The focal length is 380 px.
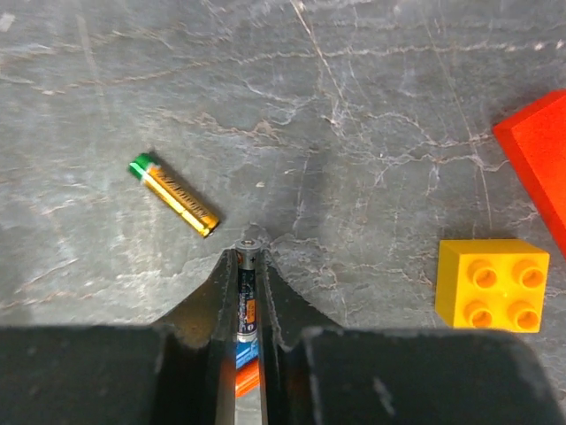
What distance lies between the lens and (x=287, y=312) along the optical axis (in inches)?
3.41

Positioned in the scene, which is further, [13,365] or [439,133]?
[439,133]

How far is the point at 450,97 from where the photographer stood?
0.496 feet

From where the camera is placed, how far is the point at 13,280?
0.167 metres

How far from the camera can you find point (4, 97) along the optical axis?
15.0 centimetres

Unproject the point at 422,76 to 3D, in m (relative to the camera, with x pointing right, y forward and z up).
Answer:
(0.053, 0.150, 0.052)

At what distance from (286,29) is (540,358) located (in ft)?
0.575

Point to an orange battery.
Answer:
(247, 377)

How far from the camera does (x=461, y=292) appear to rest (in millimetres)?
148

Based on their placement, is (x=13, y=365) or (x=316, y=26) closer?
(x=13, y=365)

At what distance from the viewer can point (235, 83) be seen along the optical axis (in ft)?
0.490

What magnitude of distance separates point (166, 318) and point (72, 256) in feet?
0.352

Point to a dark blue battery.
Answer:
(247, 297)

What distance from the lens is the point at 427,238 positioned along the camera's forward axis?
6.42 inches

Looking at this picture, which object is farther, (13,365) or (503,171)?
(503,171)

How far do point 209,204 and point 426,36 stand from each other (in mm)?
106

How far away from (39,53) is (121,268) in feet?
0.313

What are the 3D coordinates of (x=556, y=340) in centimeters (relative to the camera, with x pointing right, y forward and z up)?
(11.7, 17.3, -5.5)

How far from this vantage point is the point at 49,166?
0.512 feet

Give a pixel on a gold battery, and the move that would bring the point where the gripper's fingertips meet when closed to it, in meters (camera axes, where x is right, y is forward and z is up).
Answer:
(175,195), offset (-0.029, 0.001, 0.024)

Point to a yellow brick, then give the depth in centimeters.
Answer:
(492, 283), 14.3 centimeters
